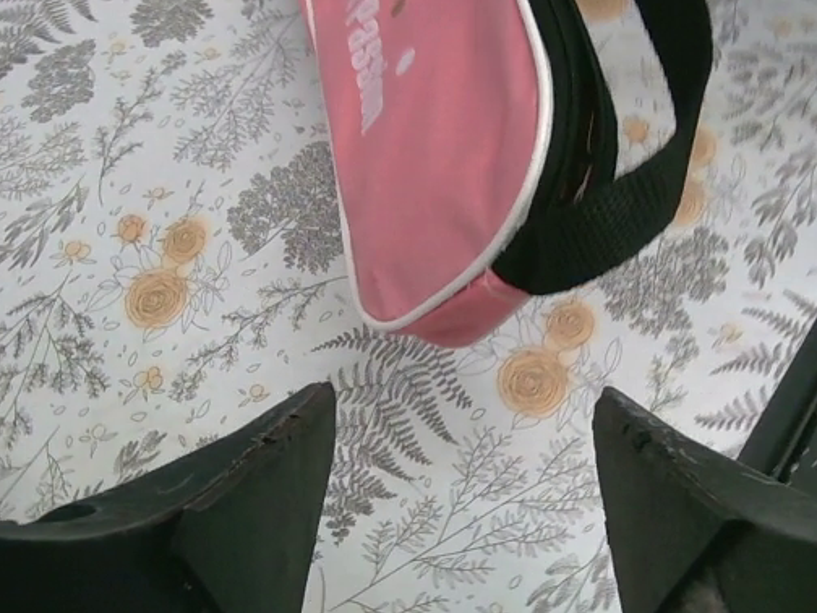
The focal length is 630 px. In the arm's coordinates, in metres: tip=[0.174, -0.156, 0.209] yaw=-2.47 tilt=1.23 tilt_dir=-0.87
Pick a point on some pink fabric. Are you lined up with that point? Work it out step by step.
Pink fabric: at (410, 5)
Spot straight below the gripper: (494, 492)
Offset right in the image ≈ -0.022 m
Offset up in the image ≈ 0.150 m
Image right, in the arm's axes = (cos(yaw), sin(yaw)) = (cos(-2.47), sin(-2.47)) = (-0.783, -0.622)
Image up, in the arm's axes = (-sin(yaw), cos(yaw)) = (0.622, -0.783)
Move = offset right × image right + offset up × image up = -0.022 × (-0.783, -0.622) + 0.150 × (0.622, -0.783) = (0.111, -0.104) m
New position = tip + move = (0.174, -0.156) + (0.111, -0.104) = (0.285, -0.260) m
Distance to move = √(0.111² + (-0.104)²) = 0.152 m
Lined up (within 0.02 m)? 0.152 ≥ 0.02, so no
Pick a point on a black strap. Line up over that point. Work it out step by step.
Black strap: at (569, 245)
Spot straight below the gripper: (494, 492)
Offset right in the image ≈ 0.026 m
Offset up in the image ≈ 0.033 m
Image right, in the arm's axes = (cos(yaw), sin(yaw)) = (cos(-2.47), sin(-2.47)) = (-0.783, -0.622)
Image up, in the arm's axes = (-sin(yaw), cos(yaw)) = (0.622, -0.783)
Move = offset right × image right + offset up × image up = 0.026 × (-0.783, -0.622) + 0.033 × (0.622, -0.783) = (0.000, -0.042) m
New position = tip + move = (0.174, -0.156) + (0.000, -0.042) = (0.174, -0.198) m
Distance to move = √(0.000² + (-0.042)²) = 0.042 m
Lined up to begin with (within 0.02 m)? 0.042 ≥ 0.02, so no
